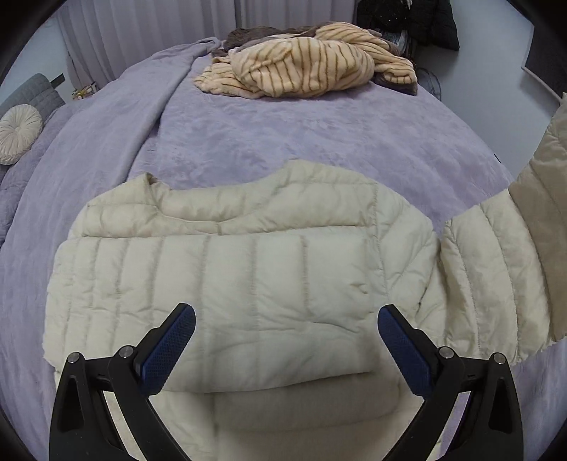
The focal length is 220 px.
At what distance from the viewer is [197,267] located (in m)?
0.16

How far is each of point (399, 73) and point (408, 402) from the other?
2.008 ft

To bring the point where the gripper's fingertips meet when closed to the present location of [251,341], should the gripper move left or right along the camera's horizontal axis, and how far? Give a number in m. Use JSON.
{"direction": "left", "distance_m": 0.026}

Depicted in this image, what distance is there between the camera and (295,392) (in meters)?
0.13

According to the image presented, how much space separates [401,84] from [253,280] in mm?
570

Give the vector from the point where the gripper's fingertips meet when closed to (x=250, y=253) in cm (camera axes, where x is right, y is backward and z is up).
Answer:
(-2.8, -4.1, 2.5)

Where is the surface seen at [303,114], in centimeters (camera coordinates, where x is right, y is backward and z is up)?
(3.0, -31.7, 21.1)

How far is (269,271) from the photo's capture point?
0.554 ft

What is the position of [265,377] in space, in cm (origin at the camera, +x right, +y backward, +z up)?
(-1.5, -13.6, -9.9)

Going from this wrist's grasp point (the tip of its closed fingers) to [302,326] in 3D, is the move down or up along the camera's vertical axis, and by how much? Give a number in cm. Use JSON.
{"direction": "down", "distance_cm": 2.9}

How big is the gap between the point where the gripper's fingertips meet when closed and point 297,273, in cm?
4.0

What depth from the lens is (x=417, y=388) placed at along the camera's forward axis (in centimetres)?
5.7

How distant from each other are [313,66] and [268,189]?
11.58 inches

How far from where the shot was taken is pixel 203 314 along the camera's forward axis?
154 millimetres

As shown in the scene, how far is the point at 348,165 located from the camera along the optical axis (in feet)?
0.83

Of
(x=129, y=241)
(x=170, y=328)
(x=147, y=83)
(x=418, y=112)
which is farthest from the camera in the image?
(x=147, y=83)

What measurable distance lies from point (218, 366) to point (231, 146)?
260 mm

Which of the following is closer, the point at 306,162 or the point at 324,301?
the point at 324,301

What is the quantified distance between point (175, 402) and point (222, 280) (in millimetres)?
112

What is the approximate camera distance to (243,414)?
0.398 feet

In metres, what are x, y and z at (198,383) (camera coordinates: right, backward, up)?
(-0.066, -0.131, -0.109)

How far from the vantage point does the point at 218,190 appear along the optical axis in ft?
0.72

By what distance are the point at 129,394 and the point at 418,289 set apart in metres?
0.20

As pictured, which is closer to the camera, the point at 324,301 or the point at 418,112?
the point at 324,301

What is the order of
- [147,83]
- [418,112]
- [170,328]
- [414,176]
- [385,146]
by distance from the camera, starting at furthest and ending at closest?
[147,83]
[418,112]
[385,146]
[414,176]
[170,328]

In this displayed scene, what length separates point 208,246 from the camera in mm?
172

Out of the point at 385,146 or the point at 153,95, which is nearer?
the point at 385,146
